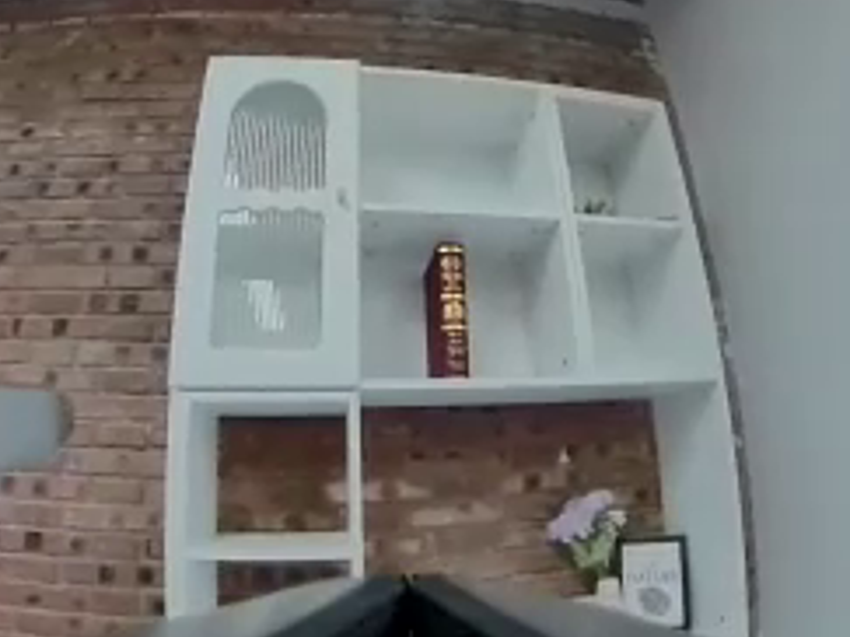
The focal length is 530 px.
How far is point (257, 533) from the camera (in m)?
1.019
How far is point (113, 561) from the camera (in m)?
0.963
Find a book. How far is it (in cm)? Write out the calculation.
Location: (449, 309)
Edges: (444, 243), (450, 375)
Apparent span = √((450 − 444)² + (375 − 243)²) = 132 px
Real span ≈ 25.1 cm
Depth = focal length × real span / apparent span = 530 × 25.1 / 132 = 100.8 cm
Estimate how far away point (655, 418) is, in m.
1.137
